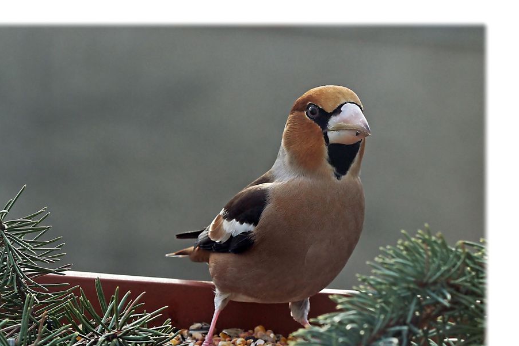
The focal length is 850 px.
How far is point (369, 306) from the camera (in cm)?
31.5
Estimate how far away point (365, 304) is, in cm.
31.5
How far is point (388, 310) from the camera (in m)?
0.313
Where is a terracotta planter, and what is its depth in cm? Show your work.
Position in the image: (193, 301)
Edge pixels: (39, 278), (334, 310)
Apparent size = √((334 - 39)² + (310 - 278)²) = 297 px
Real size ≈ 18.5 cm
Depth = focal length × real size / apparent size = 850 × 18.5 / 297 = 52.9 cm
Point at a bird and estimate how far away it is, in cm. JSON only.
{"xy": [290, 212], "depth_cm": 46.5}
